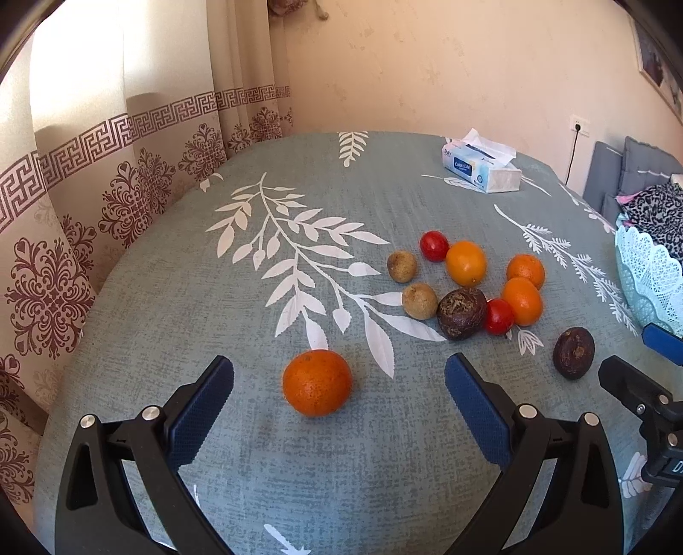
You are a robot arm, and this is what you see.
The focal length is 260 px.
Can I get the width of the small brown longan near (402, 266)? Around 2.5 cm.
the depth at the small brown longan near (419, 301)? Around 18.1 cm.
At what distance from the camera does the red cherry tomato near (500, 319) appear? Around 16.5 cm.
